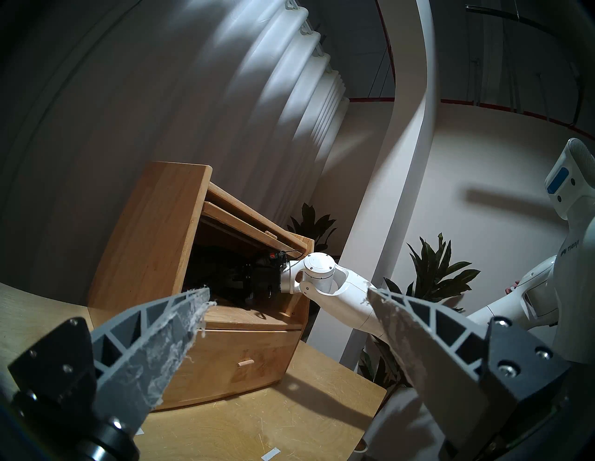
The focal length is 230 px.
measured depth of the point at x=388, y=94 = 2923 millimeters.
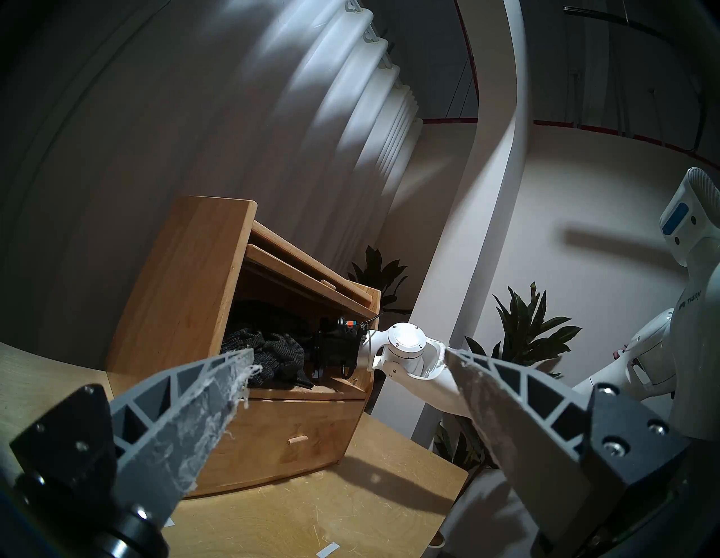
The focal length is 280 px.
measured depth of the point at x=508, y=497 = 1246 millimeters.
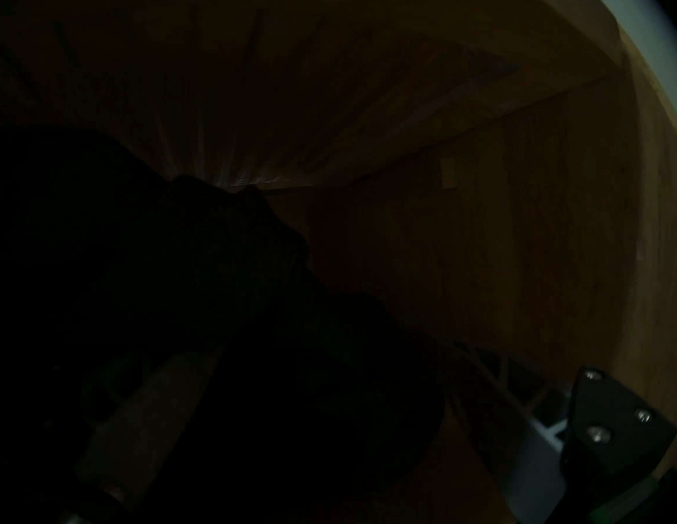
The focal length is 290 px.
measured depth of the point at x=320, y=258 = 318 millimeters.
